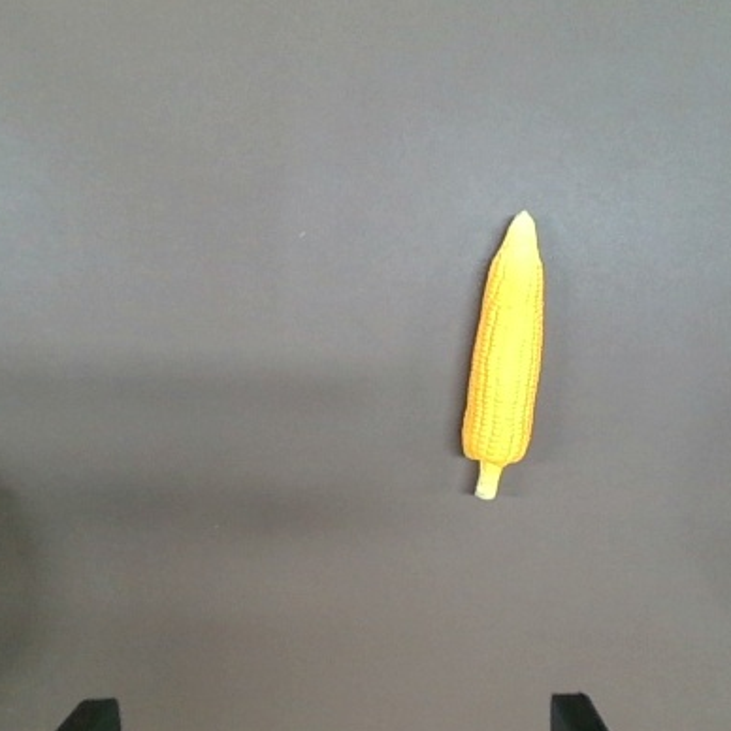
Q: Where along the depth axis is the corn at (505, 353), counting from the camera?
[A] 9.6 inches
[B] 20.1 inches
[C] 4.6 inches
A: B
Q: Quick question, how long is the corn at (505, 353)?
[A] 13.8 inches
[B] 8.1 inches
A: B
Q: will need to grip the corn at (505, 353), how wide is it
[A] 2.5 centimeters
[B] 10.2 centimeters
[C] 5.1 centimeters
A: C
